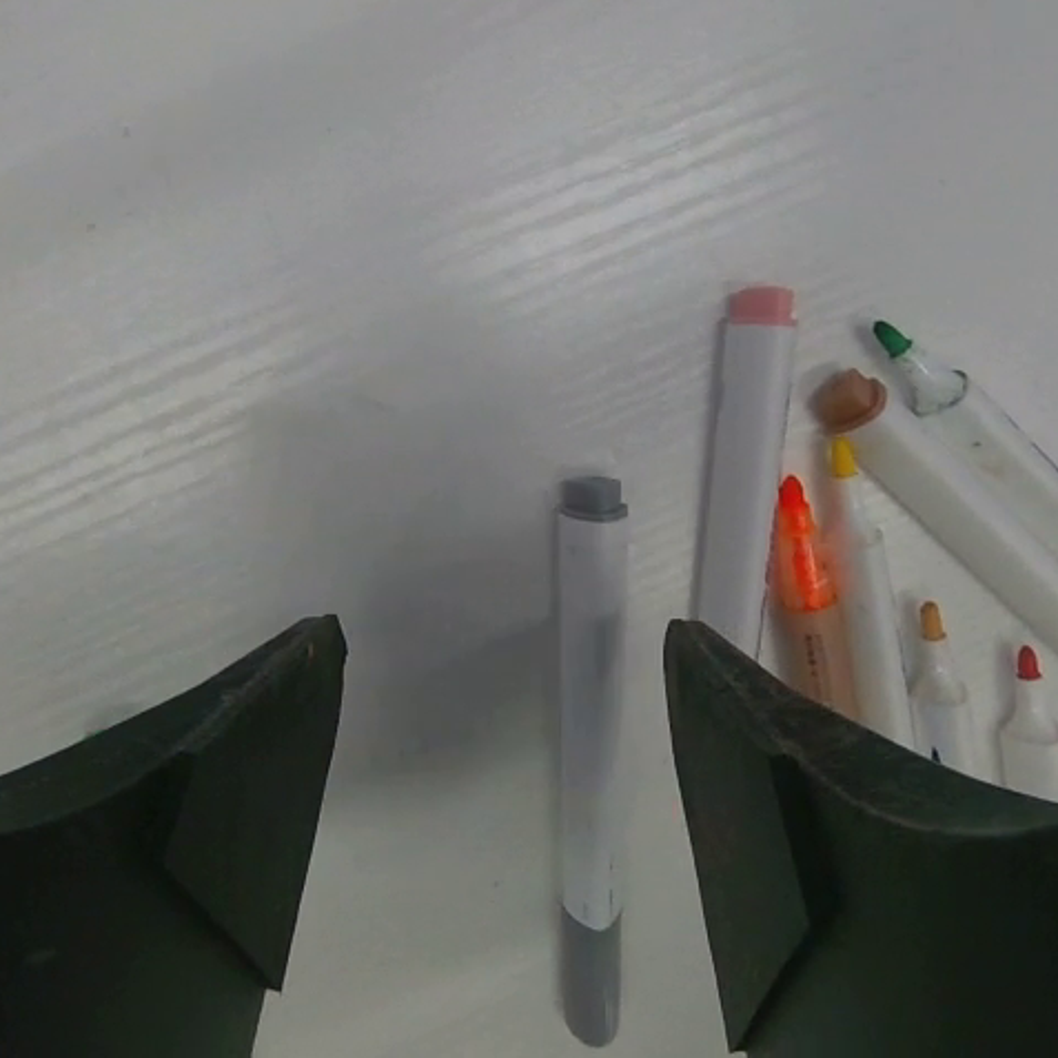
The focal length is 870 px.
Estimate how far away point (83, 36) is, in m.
0.137
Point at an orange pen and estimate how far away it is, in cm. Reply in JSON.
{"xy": [819, 659], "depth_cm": 17.3}
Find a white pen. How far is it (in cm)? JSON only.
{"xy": [591, 531], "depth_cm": 16.6}
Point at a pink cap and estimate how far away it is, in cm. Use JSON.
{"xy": [764, 304], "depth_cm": 15.5}
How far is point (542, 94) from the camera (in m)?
0.148
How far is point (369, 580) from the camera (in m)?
0.164
